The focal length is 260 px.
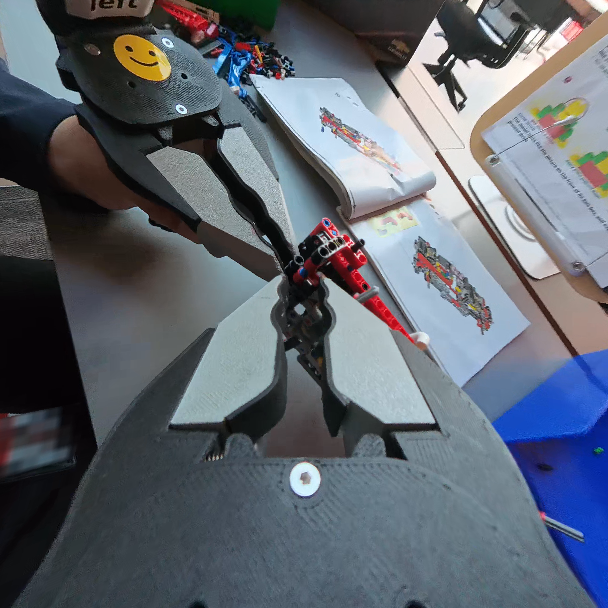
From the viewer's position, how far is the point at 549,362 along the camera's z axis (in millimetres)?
370

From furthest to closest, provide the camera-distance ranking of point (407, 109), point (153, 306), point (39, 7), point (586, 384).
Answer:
1. point (407, 109)
2. point (586, 384)
3. point (153, 306)
4. point (39, 7)

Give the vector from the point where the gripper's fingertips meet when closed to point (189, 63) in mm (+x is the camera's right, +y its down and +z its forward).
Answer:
(-65, -124, -6)

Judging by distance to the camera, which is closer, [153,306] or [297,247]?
[297,247]

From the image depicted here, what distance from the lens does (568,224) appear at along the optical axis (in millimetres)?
357

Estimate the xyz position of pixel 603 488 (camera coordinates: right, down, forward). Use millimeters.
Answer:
(370, 228, 315)

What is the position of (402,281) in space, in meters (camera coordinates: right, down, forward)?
(0.128, -0.030, 0.331)

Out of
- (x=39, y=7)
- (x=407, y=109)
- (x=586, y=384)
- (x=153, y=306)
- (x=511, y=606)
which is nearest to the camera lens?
(x=511, y=606)

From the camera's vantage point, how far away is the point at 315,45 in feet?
1.59

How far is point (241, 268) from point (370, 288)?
160 mm

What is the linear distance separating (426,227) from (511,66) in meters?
4.19

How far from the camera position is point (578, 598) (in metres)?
0.04

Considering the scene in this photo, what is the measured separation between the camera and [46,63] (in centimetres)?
27.9

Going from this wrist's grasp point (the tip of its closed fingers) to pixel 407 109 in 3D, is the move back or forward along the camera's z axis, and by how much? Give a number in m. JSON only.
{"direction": "forward", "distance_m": 0.363}

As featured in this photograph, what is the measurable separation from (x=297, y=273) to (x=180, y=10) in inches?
18.35

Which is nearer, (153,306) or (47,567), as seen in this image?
(47,567)

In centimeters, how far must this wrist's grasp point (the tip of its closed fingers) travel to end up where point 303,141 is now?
26.6

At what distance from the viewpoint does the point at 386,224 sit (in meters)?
0.36

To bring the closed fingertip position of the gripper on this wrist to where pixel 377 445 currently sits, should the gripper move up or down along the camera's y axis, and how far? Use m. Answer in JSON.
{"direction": "down", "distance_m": 0.047}

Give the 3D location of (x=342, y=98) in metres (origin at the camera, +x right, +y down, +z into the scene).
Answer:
(0.065, -0.348, 0.432)

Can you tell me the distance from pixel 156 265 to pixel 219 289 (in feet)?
0.20

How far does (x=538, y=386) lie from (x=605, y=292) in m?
0.16

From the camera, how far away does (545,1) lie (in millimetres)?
1155

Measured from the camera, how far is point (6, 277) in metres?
0.30

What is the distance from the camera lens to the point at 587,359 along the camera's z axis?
35.3cm

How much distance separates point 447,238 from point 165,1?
0.52 metres

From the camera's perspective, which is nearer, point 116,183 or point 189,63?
point 189,63
